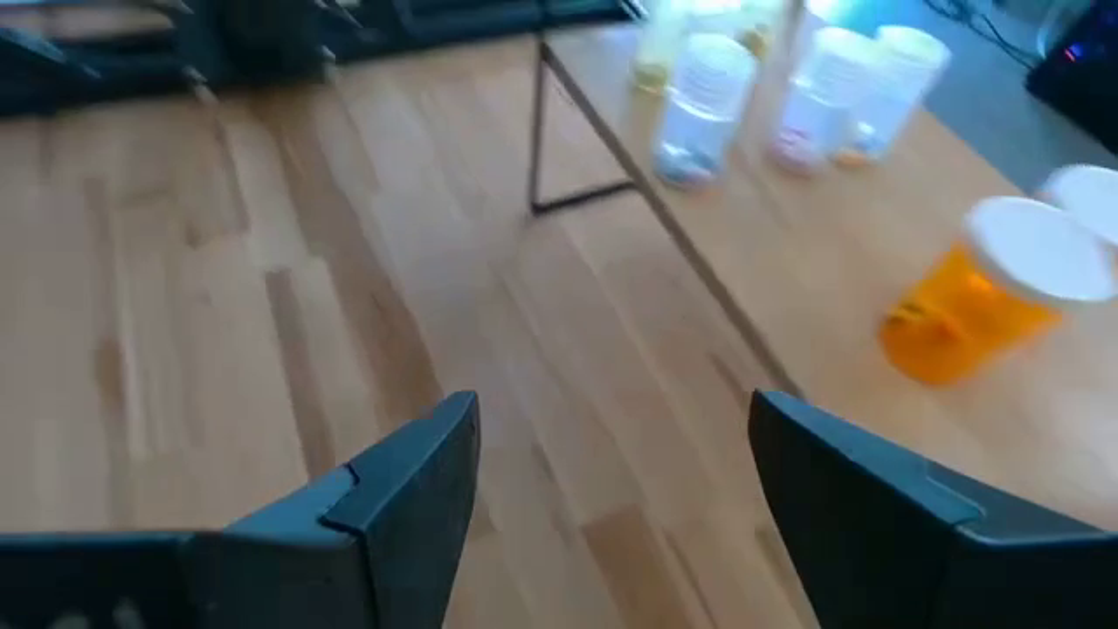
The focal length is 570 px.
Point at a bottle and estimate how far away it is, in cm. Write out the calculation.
Position in the image: (717, 69)
Edges: (677, 183), (727, 36)
Apparent span = √((727 - 677)² + (183 - 36)²) = 155 px
True span ≈ 6.8 cm
Distance from the camera = focal length · true span / apparent span = 570 · 6.8 / 155 = 25.0 cm
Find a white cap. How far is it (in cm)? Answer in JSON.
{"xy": [1042, 255], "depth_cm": 18.9}
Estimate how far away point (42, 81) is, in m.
0.45
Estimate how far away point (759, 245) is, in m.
0.27
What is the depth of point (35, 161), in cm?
42.9
